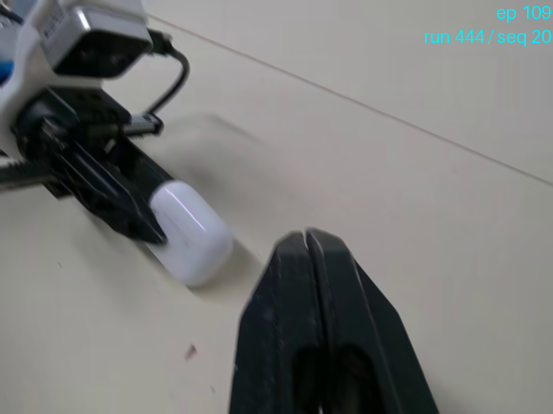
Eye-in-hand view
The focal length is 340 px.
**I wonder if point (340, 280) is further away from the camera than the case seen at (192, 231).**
No

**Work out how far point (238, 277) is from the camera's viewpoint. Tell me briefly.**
Looks like 19.1 cm.

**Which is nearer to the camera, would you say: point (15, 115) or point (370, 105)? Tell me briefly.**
Should be point (15, 115).

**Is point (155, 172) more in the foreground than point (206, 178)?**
Yes

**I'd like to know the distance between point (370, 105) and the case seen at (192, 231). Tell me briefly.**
I get 19.3 cm.

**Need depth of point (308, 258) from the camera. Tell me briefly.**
7.6 cm or so.

